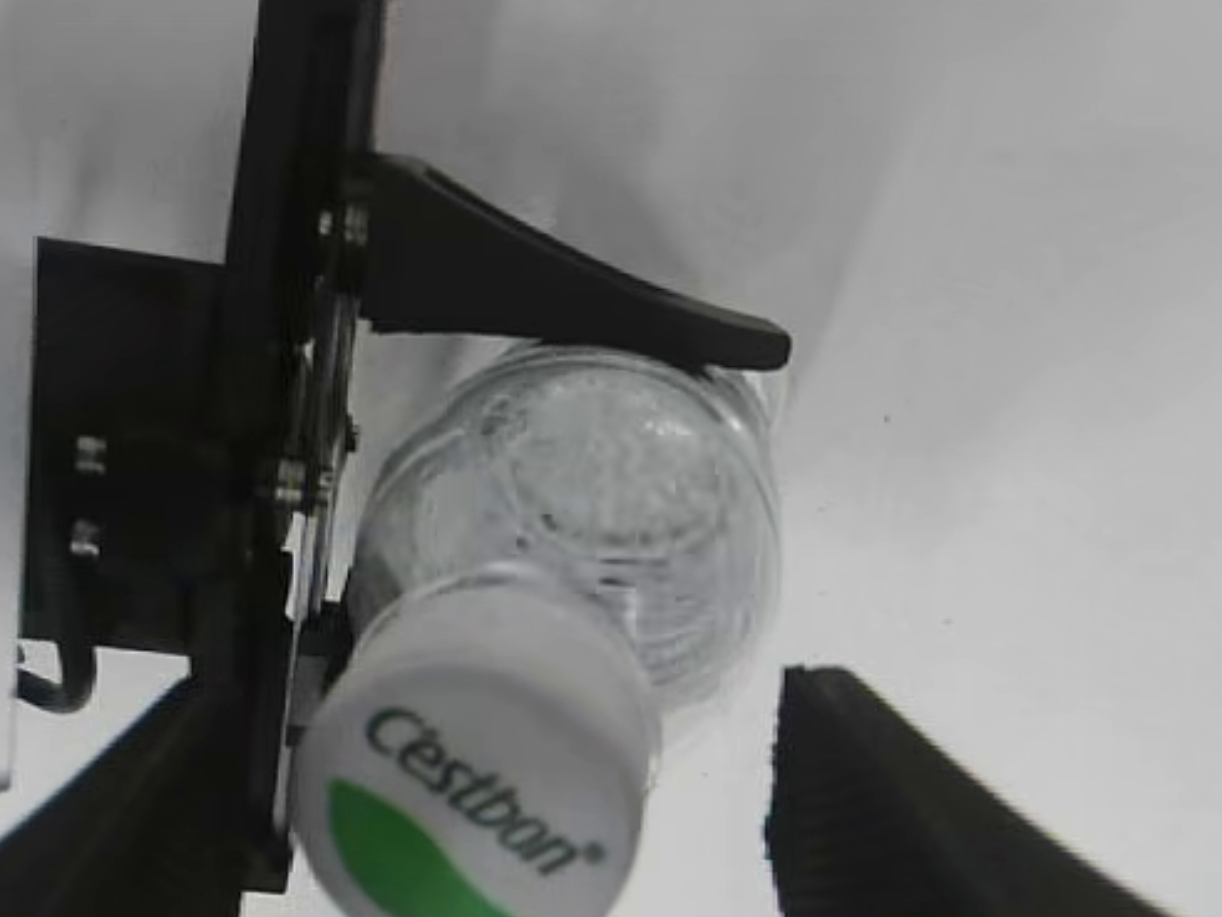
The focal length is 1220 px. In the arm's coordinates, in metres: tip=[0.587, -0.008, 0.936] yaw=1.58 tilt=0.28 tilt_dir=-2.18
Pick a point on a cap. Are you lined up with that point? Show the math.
Cap: at (473, 811)
Going straight down, the gripper lands at: (511, 764)
Gap right in the image ≈ 0.002 m
Gap up in the image ≈ 0.007 m (measured parallel to the ground, though from here the point appears below the landing spot)
Image right, in the arm's axes = (cos(yaw), sin(yaw)) = (cos(1.58), sin(1.58)) = (-0.009, 1.000)
Image up, in the arm's axes = (-sin(yaw), cos(yaw)) = (-1.000, -0.009)
Move = gap right · image right + gap up · image up = 0.002 · (-0.009, 1.000) + 0.007 · (-1.000, -0.009) = (-0.007, 0.002) m
New position = tip + move = (0.587, -0.008) + (-0.007, 0.002) = (0.580, -0.006) m
Distance to move = √((-0.007)² + 0.002²) = 0.007 m
Lined up (within 0.02 m)? 0.007 < 0.02, so yes
